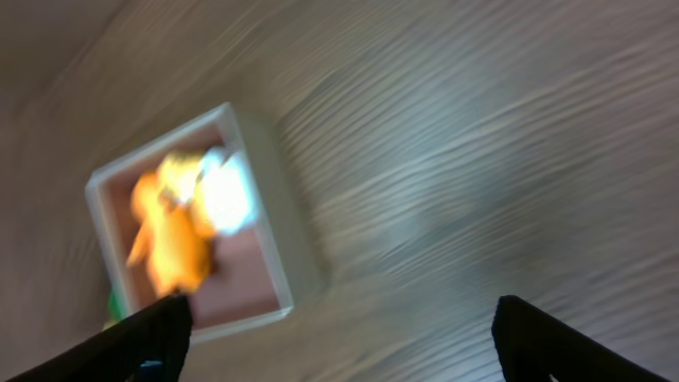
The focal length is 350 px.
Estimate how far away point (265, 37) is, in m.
0.39
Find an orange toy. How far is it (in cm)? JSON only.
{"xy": [168, 242], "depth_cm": 37.4}
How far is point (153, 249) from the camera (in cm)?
37.4
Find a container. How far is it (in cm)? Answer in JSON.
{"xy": [265, 277], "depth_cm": 40.2}
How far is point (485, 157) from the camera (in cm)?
31.9
